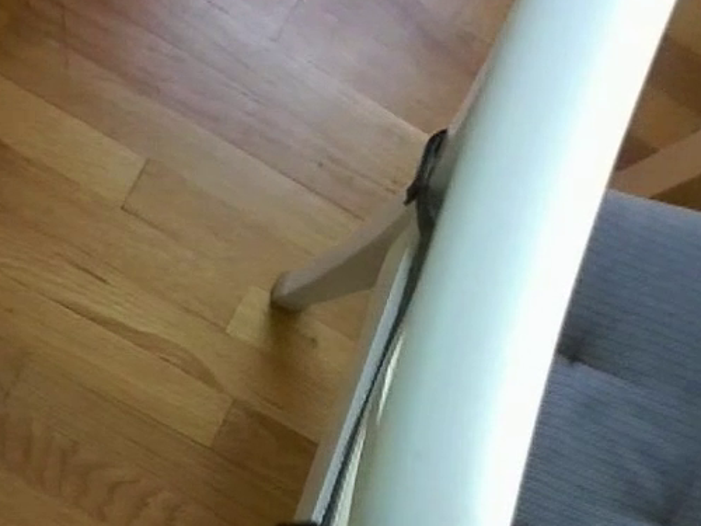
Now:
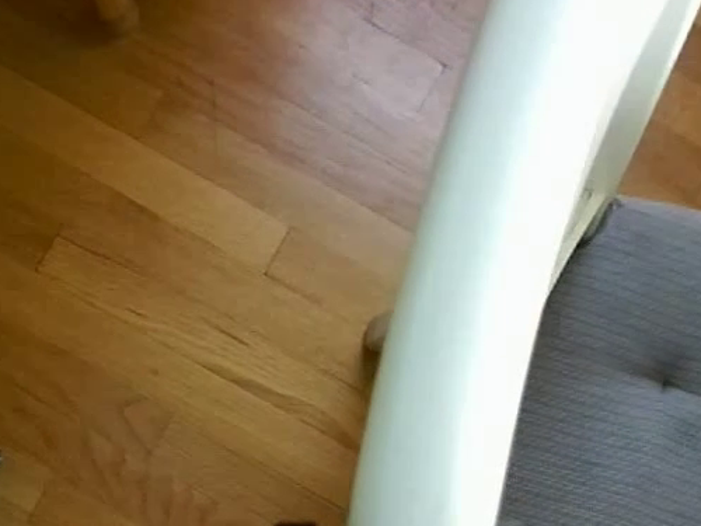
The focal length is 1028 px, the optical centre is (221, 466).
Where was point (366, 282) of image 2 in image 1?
[228, 218]
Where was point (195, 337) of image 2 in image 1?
[51, 273]
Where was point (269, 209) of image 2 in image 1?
[125, 140]
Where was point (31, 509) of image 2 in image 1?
out of view
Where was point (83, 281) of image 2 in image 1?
out of view
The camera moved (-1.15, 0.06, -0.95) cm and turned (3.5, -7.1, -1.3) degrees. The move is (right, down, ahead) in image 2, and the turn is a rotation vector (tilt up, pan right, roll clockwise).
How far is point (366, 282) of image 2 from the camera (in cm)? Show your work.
Same point in image 1: (228, 218)
Lens distortion: small
Without the rotation = (228, 218) rotated by (-3.5, 7.1, 1.3) degrees = (360, 283)
Parallax in x = 360 - 366 = -6 px, too small to triangulate
Depth: about 108.6 cm
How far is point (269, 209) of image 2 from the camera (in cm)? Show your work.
Same point in image 1: (125, 140)
Lens distortion: small
Without the rotation = (125, 140) rotated by (-3.5, 7.1, 1.3) degrees = (260, 208)
Parallax in x = 260 - 269 = -9 px, too small to triangulate
Depth: about 108.5 cm
